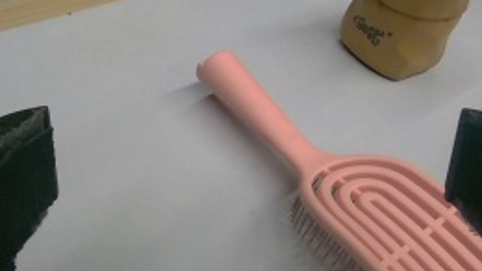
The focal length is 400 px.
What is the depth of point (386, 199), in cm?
20.4
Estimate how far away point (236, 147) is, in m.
0.263
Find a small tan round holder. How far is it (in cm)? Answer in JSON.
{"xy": [405, 12], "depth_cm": 29.2}
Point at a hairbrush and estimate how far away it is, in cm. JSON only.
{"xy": [390, 238], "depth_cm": 18.0}
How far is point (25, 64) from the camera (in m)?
0.309
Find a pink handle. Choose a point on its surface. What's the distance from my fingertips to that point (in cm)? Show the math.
Where the fingertips would meet: at (249, 121), depth ≈ 11.4 cm
Pink handle: at (225, 75), depth ≈ 26.5 cm
Ahead = object depth - fingertip depth = 26.5 - 11.4 = 15.1 cm
Right of the fingertips ≈ -0.3 cm
Down from the fingertips ≈ -2.0 cm
Straight-line distance = sqrt(ahead^2 + right^2 + down^2) = sqrt(15.1^2 + (-0.3)^2 + (-2.0)^2) = 15.2 cm
